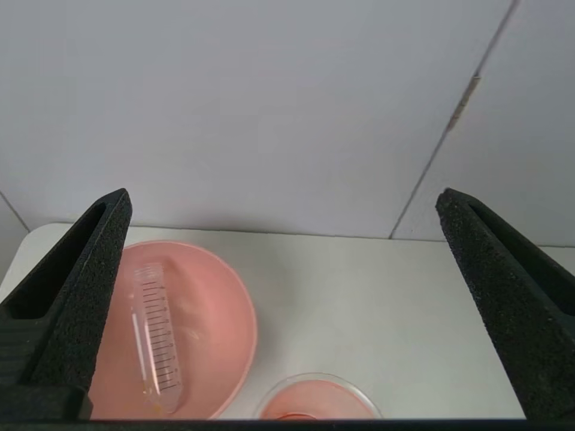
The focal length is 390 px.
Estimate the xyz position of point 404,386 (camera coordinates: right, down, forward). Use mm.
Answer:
(99, 146, 339)

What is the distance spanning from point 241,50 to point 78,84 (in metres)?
0.122

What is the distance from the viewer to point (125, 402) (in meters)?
0.292

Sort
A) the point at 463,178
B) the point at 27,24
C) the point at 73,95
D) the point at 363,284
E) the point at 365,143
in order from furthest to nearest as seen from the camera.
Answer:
the point at 363,284
the point at 463,178
the point at 365,143
the point at 73,95
the point at 27,24

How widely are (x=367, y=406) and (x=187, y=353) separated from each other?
168mm

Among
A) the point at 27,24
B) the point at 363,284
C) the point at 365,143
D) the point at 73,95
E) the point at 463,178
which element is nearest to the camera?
the point at 27,24

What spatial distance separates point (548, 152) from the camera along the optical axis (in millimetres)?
330

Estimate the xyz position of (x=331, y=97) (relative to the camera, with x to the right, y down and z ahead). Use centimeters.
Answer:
(3.1, -8.5, 28.2)

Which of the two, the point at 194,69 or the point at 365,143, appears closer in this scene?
the point at 194,69

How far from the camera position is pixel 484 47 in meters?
0.255

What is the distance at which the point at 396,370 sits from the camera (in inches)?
13.63

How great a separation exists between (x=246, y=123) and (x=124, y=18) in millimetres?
110

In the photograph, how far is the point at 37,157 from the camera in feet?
1.050

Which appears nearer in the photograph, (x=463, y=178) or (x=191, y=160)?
(x=191, y=160)

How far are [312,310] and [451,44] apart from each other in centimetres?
24.6

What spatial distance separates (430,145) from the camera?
322 mm

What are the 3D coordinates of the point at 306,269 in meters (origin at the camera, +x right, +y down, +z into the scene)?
(0.018, 0.055, 0.398)

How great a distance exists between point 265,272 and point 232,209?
72mm

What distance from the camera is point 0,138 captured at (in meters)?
0.302

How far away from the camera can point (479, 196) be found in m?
0.376

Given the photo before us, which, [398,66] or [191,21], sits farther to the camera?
[398,66]

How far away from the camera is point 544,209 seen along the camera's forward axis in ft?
1.280

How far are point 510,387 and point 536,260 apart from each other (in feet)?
1.051
